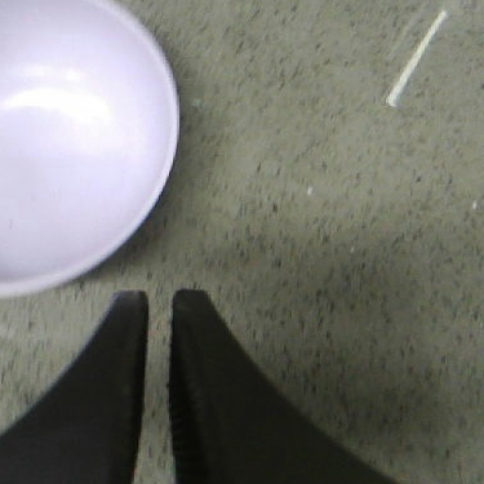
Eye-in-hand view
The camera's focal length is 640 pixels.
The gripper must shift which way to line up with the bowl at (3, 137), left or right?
Left.
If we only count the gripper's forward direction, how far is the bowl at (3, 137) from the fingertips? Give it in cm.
Around 18.5 cm.
